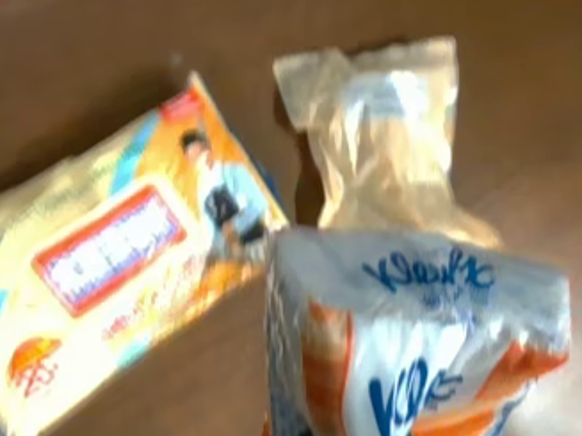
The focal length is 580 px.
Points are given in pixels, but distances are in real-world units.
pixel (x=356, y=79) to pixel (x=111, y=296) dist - 22.8cm.
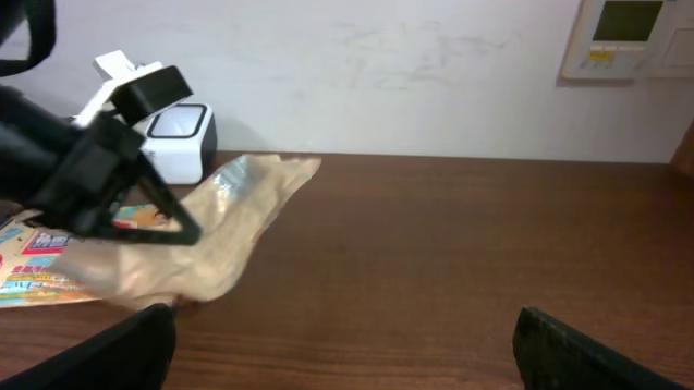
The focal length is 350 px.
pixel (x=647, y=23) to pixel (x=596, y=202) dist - 27.4cm.
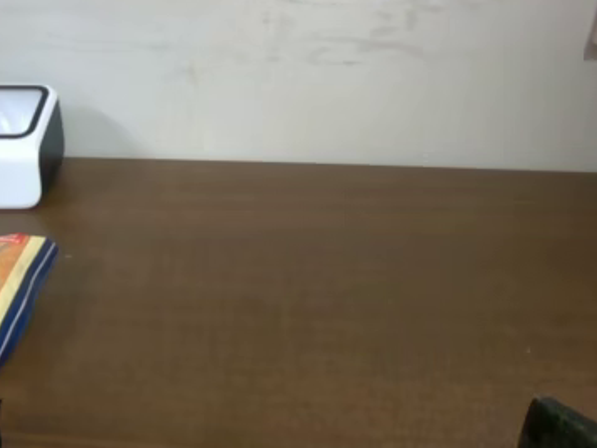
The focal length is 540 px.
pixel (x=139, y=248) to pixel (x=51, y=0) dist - 28.9cm.
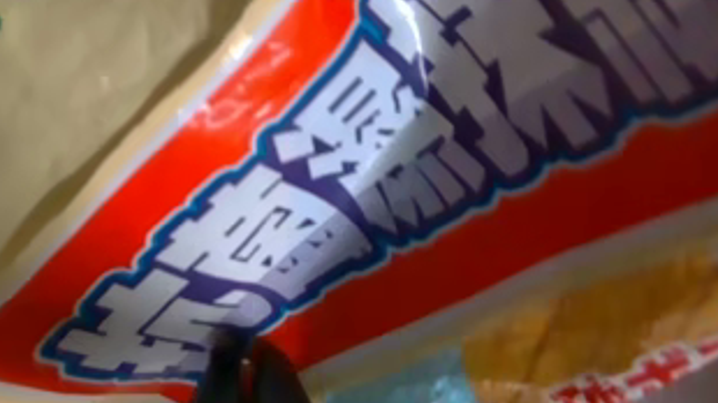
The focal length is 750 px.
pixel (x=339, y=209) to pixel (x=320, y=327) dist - 2.1cm.
